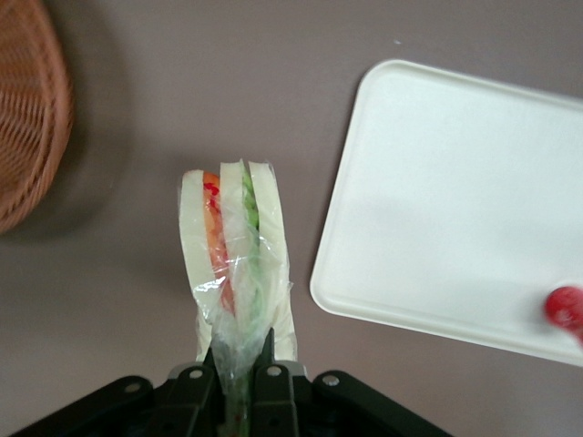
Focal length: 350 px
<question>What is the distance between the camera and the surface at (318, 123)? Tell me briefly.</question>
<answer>13.9 in or so.</answer>
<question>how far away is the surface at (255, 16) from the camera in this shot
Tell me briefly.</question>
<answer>13.0 in.</answer>
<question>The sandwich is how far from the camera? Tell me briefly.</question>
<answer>Depth: 6.1 in.</answer>
